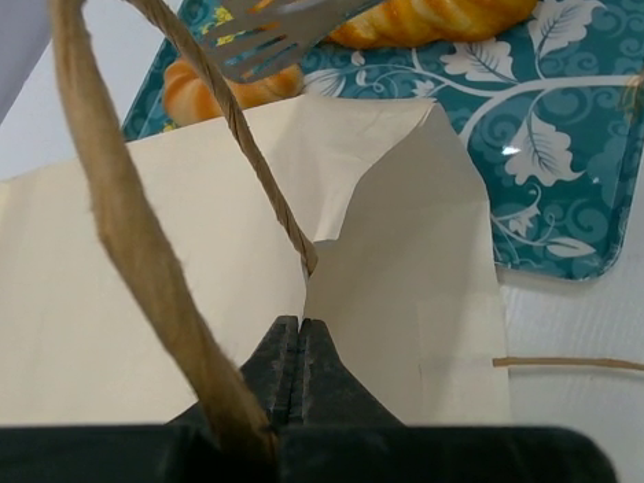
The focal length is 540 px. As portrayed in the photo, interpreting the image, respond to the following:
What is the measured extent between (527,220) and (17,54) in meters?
0.50

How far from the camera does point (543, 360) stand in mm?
294

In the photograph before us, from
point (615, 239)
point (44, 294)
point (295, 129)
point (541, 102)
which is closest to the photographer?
point (295, 129)

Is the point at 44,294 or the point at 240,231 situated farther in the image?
the point at 44,294

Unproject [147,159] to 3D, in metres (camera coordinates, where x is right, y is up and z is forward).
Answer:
(-0.084, 0.039, 0.262)

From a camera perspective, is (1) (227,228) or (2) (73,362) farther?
(2) (73,362)

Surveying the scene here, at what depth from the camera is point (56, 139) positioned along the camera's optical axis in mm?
490

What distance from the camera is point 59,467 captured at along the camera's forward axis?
1.28 inches

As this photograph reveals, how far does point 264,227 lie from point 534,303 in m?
0.18

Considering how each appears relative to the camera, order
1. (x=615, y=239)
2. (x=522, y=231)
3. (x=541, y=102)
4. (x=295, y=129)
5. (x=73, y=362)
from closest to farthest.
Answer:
1. (x=295, y=129)
2. (x=73, y=362)
3. (x=615, y=239)
4. (x=522, y=231)
5. (x=541, y=102)

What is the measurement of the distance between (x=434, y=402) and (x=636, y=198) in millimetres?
169

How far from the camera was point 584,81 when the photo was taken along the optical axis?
0.35 m

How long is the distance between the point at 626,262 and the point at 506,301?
0.230ft

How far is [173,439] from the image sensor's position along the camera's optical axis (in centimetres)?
3.6

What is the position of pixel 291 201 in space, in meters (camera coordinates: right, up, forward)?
(-0.010, 0.014, 0.186)

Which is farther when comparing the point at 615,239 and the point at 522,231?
the point at 522,231

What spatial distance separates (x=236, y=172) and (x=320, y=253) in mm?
82

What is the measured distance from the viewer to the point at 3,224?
0.999 feet

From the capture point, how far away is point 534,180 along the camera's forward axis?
1.102 ft

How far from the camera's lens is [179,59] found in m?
0.45

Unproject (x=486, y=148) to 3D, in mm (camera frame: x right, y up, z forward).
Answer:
(108, 60, 354)

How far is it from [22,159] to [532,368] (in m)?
0.46

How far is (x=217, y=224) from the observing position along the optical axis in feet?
0.75
